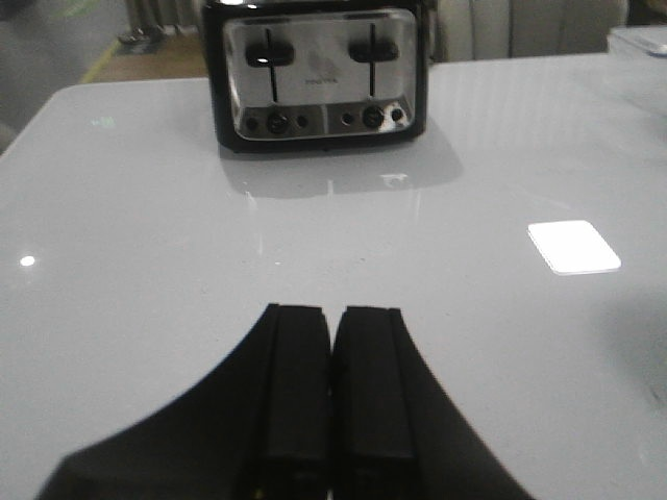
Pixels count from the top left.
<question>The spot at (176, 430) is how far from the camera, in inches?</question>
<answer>2.7 in</answer>
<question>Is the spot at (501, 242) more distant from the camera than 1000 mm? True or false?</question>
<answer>False</answer>
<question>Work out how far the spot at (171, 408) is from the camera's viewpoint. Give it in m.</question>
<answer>0.075 m</answer>
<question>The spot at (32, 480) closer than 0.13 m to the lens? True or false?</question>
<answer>False</answer>
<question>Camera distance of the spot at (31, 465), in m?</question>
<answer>0.312 m</answer>
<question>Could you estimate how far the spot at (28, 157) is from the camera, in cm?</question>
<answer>65.3 cm</answer>
